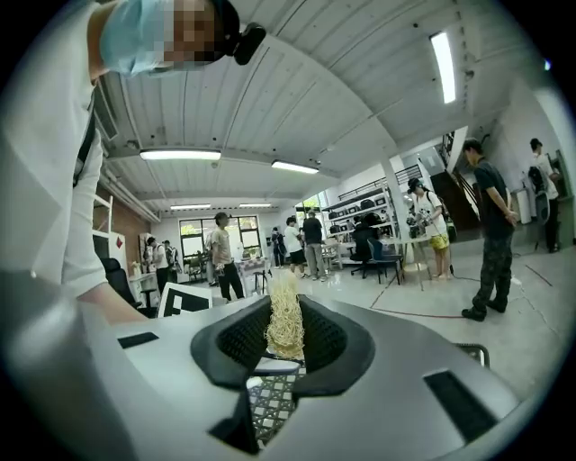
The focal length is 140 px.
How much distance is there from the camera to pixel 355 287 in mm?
2075

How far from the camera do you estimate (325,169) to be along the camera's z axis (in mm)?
3461

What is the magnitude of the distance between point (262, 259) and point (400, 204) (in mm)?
3288

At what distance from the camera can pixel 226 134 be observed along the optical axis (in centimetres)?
180.4

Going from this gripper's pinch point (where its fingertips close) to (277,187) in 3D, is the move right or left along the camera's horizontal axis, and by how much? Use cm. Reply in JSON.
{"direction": "left", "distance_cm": 27.8}

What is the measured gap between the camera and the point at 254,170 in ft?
9.78

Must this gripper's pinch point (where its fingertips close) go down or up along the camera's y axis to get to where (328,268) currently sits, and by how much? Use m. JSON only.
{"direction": "down", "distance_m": 1.083}

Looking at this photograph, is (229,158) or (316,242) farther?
(316,242)

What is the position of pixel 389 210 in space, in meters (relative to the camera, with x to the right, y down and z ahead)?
(2.154, -0.371, 2.448)

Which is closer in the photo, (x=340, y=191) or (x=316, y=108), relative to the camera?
(x=316, y=108)

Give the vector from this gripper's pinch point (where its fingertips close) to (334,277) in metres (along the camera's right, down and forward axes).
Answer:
(1.059, 1.051, 2.703)

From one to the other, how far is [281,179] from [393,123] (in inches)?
116.22

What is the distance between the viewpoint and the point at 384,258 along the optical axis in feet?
6.39

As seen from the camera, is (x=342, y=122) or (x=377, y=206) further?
(x=377, y=206)

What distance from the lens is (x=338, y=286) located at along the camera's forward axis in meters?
2.28

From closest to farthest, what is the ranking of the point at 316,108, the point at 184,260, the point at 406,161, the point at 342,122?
the point at 316,108
the point at 342,122
the point at 184,260
the point at 406,161

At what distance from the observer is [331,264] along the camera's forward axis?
386.5 cm

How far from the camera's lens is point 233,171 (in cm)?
286.1

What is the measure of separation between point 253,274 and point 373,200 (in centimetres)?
312.1

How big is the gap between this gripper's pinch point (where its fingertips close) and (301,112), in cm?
234.1

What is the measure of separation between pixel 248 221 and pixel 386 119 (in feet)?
16.84

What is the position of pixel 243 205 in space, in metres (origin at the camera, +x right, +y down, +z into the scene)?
(-1.507, -0.772, 4.573)

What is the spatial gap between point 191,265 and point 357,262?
5.26 meters

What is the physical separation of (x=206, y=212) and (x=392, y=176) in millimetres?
6278

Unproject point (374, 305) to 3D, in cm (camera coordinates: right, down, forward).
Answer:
(111.6, 98.7, 140.6)

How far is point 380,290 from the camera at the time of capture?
5.692 ft

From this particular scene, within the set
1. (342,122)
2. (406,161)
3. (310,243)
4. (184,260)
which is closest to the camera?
(342,122)
